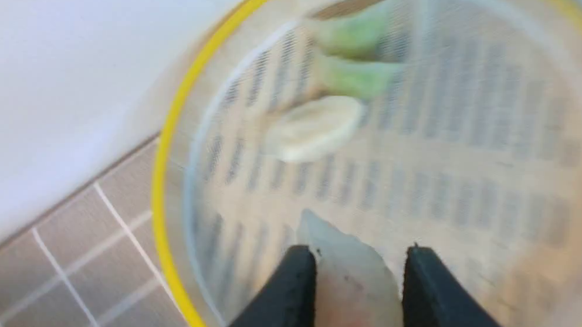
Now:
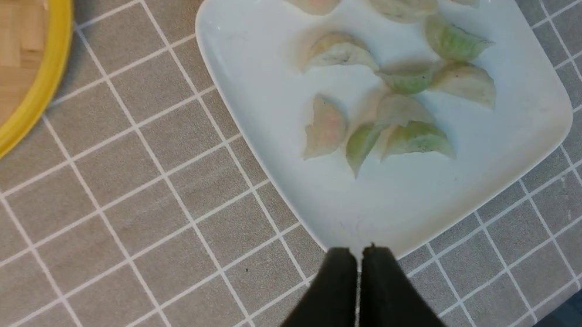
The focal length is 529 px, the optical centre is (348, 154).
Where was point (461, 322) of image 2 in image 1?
out of view
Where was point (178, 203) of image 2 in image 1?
out of view
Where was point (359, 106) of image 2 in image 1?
out of view
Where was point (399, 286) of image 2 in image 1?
on the gripper
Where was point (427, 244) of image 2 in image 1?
out of view
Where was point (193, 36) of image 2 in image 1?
out of view
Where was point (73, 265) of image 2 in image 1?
out of view
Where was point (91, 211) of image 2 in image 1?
out of view
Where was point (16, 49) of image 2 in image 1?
out of view
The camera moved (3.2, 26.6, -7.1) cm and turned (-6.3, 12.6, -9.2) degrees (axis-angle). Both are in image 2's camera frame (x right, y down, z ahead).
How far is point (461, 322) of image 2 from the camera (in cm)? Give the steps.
Match in image 1: out of view, so can't triangulate
Depth ≈ 40.1 cm
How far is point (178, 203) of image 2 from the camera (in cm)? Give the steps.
Match in image 1: out of view, so can't triangulate
Depth ≈ 37.5 cm
